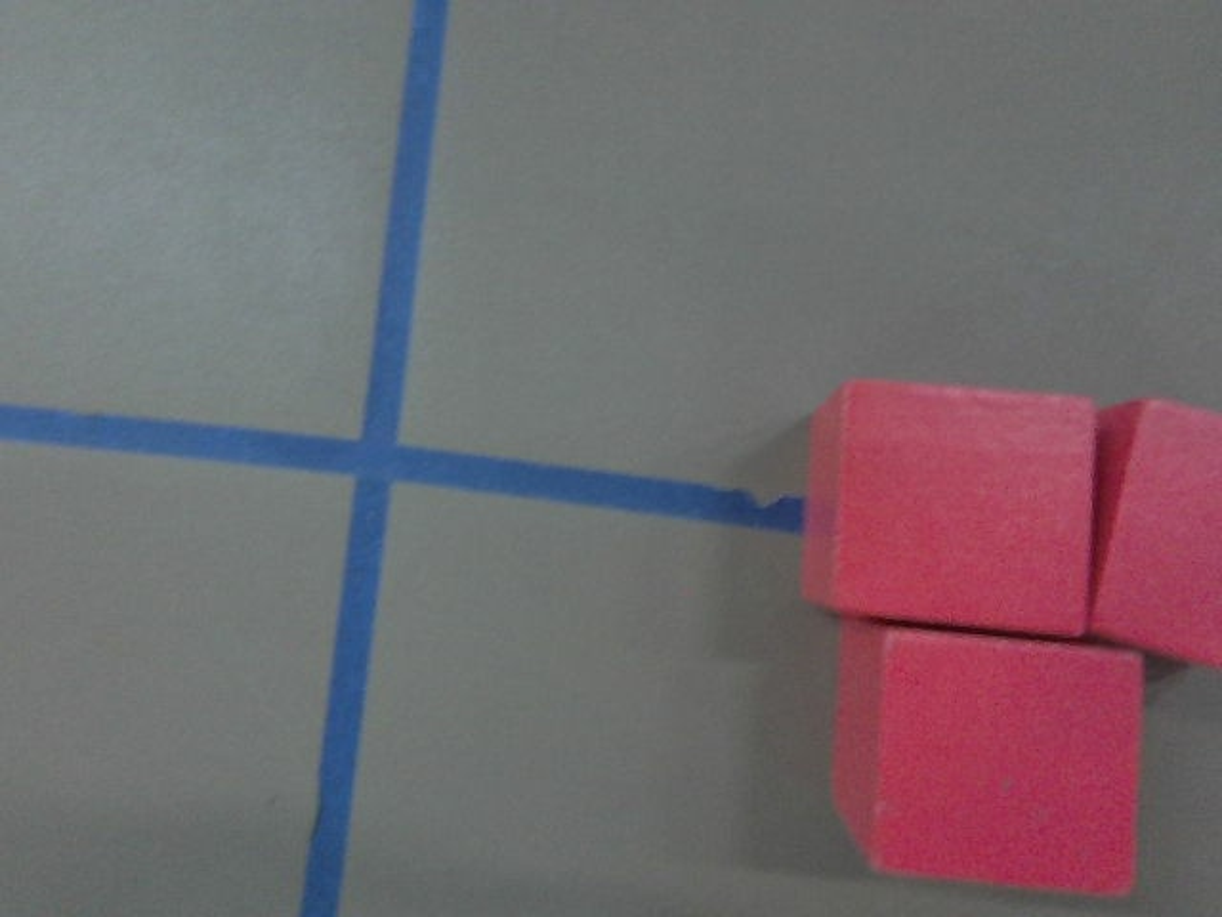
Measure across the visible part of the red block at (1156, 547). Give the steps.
True size ≈ 5.1 cm
Opposite edges: (1156, 402), (1156, 652)
Size in the image = 652 - 402 = 250 px
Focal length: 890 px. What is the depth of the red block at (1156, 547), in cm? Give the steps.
Depth = focal length · true size / size in the image = 890 · 5.1 / 250 = 18.2 cm
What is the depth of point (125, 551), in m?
0.24
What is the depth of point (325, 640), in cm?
23.7
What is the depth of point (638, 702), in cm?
23.1
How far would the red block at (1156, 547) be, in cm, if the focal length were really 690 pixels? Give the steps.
Depth = focal length · true size / size in the image = 690 · 5.1 / 250 = 14.1 cm
